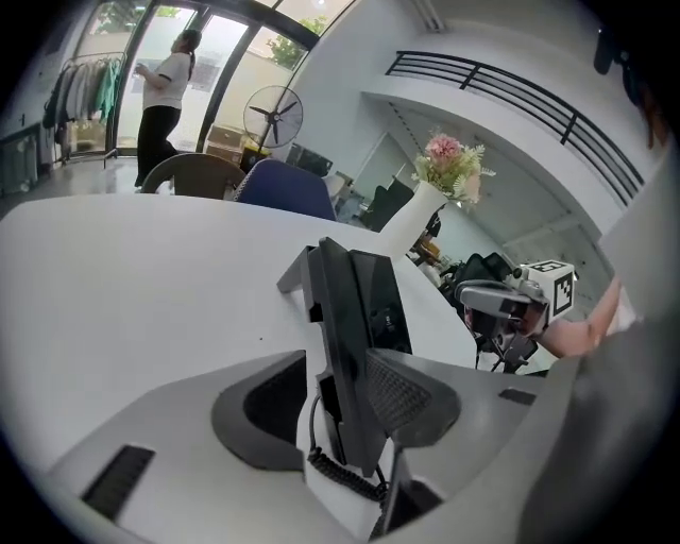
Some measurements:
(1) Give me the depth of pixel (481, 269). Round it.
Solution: Somewhere near 1.2m.
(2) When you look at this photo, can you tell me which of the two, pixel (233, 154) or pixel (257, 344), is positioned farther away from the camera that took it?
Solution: Pixel (233, 154) is further.
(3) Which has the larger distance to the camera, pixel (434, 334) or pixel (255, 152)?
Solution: Pixel (255, 152) is further.
